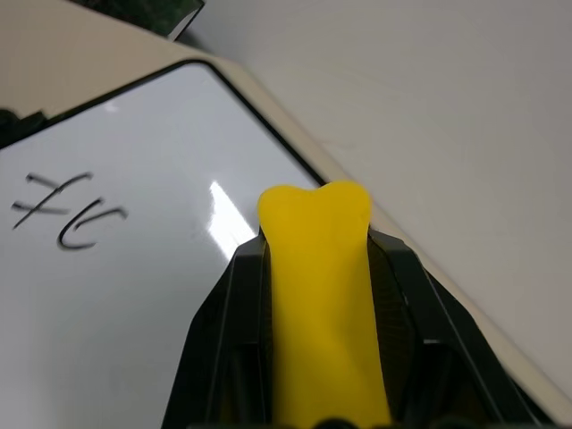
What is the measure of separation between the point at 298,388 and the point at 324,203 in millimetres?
50

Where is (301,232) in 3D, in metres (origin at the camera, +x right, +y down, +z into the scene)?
(0.006, 0.005, 0.097)

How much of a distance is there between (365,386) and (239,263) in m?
0.039

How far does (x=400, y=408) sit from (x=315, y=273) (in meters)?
0.036

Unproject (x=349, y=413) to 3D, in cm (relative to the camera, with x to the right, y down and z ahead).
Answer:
(1.5, 4.3, 7.6)

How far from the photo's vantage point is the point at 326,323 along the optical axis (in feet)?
0.279

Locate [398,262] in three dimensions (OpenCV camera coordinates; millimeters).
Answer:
(26, 11, 77)

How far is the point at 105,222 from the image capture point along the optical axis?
133mm

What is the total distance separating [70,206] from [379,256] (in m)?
0.116

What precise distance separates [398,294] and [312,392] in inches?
1.16

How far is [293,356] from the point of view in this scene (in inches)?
3.18

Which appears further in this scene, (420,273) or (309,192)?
(309,192)

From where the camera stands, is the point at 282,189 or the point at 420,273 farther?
the point at 282,189

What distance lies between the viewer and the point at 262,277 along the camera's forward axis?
2.90 inches

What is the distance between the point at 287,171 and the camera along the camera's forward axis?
0.460 ft

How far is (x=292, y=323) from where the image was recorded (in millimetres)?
85

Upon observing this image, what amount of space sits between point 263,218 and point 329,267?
0.075ft

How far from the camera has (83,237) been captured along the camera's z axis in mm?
130

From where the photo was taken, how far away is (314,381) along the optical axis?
0.078 meters

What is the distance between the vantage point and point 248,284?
71 mm
